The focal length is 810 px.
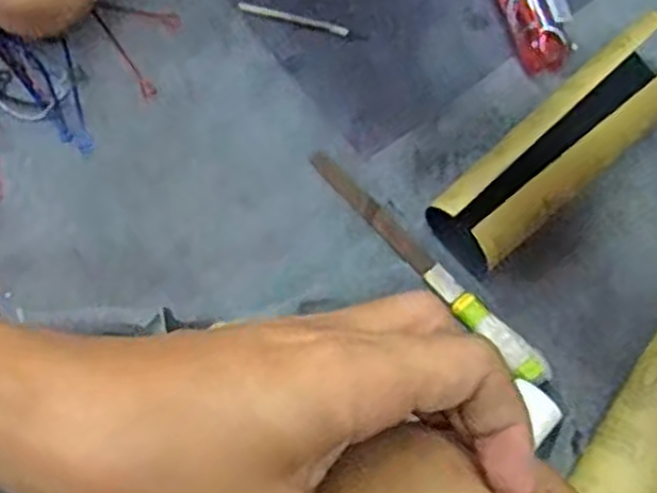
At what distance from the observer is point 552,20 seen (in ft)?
2.60

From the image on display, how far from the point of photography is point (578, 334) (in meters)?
0.78

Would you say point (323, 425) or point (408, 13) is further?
point (408, 13)

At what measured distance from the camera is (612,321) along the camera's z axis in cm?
78.7

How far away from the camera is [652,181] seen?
81.4cm

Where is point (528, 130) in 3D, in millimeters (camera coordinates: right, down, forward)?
(179, -104, 746)

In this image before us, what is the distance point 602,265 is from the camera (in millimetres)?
800

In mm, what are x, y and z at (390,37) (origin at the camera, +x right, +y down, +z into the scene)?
(62, -212, 843)

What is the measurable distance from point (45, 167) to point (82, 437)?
670 millimetres

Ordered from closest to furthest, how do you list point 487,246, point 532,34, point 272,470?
point 272,470 → point 487,246 → point 532,34

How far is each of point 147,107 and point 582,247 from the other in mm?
450

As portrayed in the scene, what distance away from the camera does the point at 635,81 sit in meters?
0.75

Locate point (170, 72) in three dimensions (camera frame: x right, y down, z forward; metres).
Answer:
(-0.159, -0.175, 0.825)

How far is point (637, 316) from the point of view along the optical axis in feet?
2.58

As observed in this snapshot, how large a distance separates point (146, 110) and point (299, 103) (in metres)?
0.15

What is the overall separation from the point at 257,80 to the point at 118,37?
149mm

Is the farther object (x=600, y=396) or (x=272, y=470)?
(x=600, y=396)

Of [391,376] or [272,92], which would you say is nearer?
[391,376]

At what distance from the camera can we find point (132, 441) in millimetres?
183

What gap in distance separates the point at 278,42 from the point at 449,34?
0.17 metres

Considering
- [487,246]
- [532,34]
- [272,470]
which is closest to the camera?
[272,470]

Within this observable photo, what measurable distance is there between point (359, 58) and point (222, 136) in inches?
6.31

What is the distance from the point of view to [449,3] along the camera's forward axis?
851 mm
